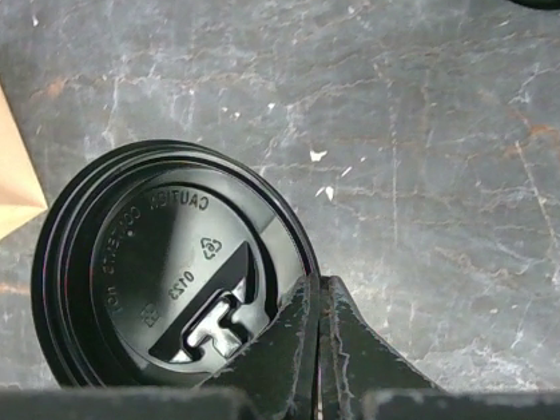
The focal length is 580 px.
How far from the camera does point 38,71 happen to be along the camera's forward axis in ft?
1.570

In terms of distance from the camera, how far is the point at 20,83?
1.603 ft

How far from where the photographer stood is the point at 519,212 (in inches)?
12.45

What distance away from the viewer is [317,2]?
367 millimetres

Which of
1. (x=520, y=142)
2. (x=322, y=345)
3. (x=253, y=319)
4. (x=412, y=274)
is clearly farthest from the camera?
(x=412, y=274)

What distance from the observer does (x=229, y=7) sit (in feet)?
1.300

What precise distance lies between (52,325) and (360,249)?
0.718 ft

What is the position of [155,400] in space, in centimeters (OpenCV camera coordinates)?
(-0.7, 1.1, 3.3)

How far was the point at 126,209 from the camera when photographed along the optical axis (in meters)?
0.178

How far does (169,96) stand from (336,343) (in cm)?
35.2

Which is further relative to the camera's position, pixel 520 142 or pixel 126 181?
pixel 520 142

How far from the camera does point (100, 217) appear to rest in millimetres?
179

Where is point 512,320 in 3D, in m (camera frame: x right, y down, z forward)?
(0.134, 0.063, 0.320)

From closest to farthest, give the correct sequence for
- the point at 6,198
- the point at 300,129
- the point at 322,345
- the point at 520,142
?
the point at 322,345 < the point at 520,142 < the point at 300,129 < the point at 6,198

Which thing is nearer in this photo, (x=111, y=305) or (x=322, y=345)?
(x=322, y=345)

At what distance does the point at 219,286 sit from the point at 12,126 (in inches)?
15.26

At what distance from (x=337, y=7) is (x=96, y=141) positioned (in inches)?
8.34

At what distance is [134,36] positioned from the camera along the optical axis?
0.434 meters

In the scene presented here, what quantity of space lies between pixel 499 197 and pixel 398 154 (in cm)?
6.4

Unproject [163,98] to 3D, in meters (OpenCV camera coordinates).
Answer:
(-0.082, -0.080, 0.424)

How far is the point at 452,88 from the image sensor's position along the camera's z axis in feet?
1.085

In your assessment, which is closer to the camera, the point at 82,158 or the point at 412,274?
the point at 412,274

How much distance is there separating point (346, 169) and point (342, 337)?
10.66 inches
